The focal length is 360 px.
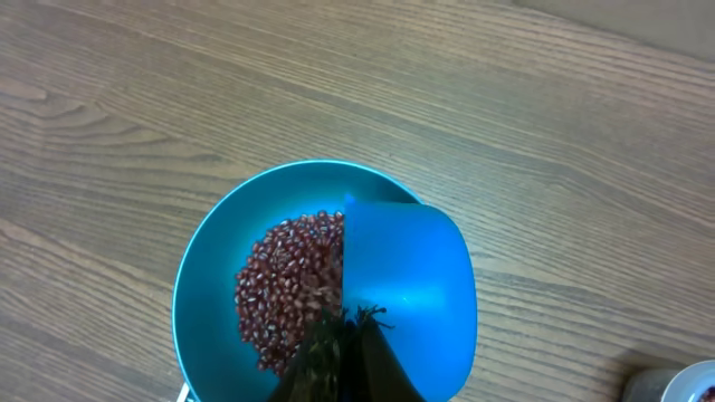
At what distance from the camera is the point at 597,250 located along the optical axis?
31.0cm

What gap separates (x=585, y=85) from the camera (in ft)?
1.131

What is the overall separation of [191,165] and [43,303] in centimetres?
16.7

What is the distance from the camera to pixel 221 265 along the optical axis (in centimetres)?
24.5

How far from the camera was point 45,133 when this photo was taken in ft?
1.107

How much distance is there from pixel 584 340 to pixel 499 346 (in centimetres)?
7.0

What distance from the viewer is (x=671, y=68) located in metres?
0.348

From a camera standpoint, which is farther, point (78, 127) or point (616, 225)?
point (78, 127)

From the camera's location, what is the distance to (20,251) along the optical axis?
0.313 metres

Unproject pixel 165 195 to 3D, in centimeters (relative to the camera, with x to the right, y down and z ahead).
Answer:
(-16.9, -0.3, 32.3)

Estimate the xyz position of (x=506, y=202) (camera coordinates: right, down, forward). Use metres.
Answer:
(0.135, 0.003, 0.320)

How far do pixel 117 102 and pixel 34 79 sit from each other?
0.089 m

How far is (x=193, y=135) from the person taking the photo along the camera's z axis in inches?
13.24

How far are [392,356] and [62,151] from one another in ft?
1.285

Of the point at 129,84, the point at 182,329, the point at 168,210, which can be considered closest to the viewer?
the point at 182,329

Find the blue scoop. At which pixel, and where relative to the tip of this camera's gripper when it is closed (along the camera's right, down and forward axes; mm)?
(408,278), offset (16, -11, 13)

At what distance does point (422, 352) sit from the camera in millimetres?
104

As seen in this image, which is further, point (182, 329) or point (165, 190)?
point (165, 190)
